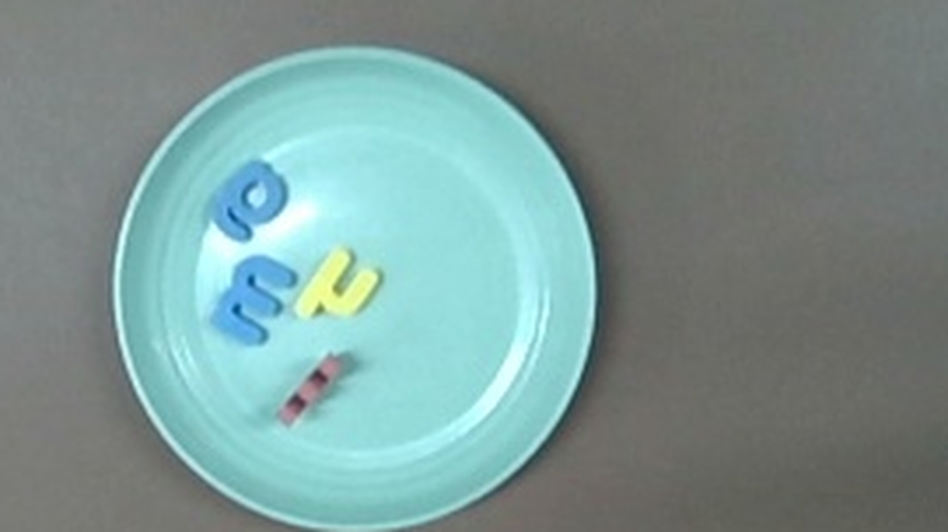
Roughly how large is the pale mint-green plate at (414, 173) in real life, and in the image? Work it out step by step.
Physical size ≈ 19.9 cm
Edges: (353, 50), (353, 530)
Size in the image = 530 - 50 = 480 px
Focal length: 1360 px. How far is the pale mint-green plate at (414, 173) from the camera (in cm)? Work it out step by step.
Distance = focal length × physical size / size in the image = 1360 × 19.9 / 480 = 56.4 cm
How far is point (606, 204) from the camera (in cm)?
56.8
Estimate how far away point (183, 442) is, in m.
0.579
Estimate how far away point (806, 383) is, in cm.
56.8
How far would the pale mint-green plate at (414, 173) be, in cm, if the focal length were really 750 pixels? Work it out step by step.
Distance = focal length × physical size / size in the image = 750 × 19.9 / 480 = 31.1 cm
